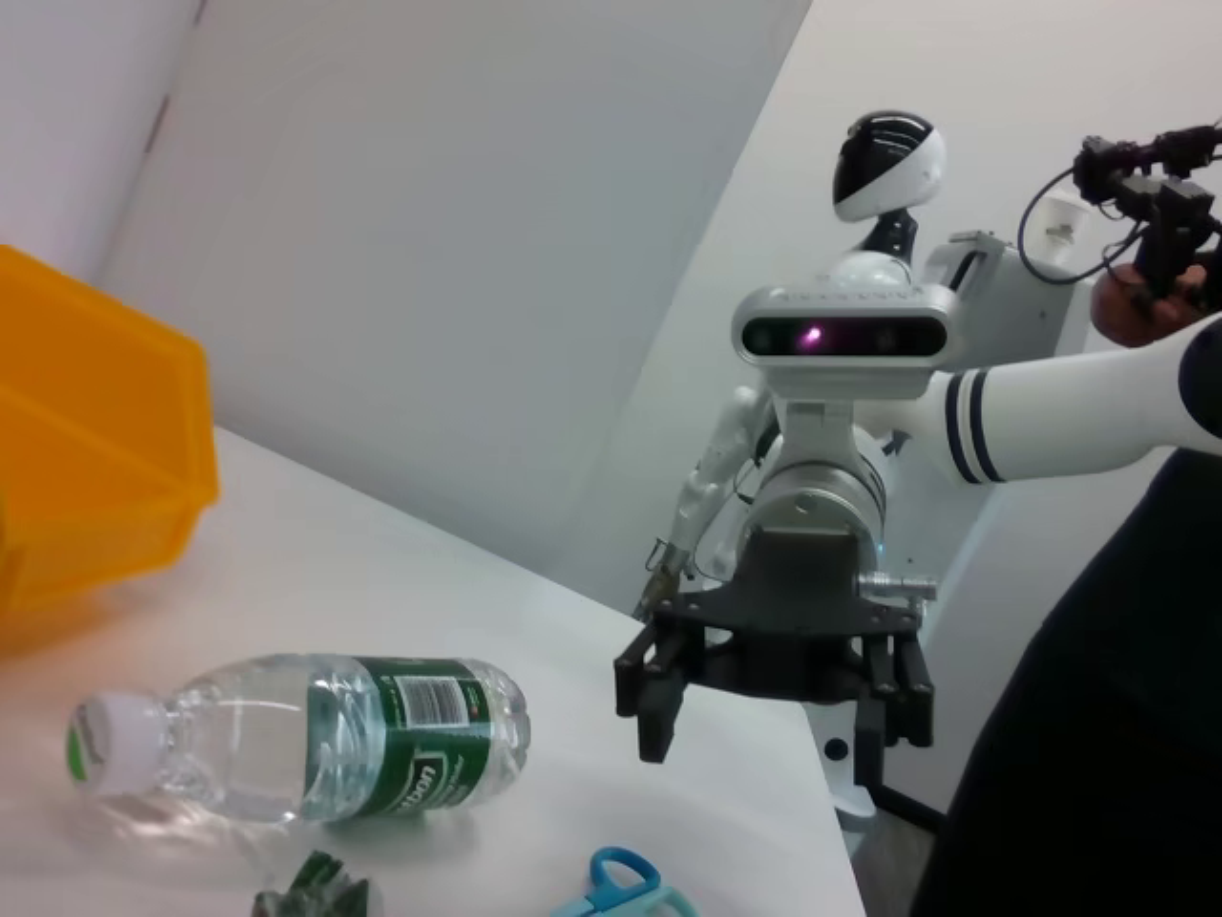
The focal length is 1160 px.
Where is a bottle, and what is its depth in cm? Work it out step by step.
Position in the image: (319, 736)
Edge pixels: (298, 656), (298, 816)
Size in the image = 816 - 656 = 160 px
True size: about 5.7 cm
Distance from the camera = focal length * true size / size in the image = 1160 * 5.7 / 160 = 41.3 cm
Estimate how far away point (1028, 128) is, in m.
2.708
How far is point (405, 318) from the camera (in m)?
0.882
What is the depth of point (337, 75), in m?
0.851
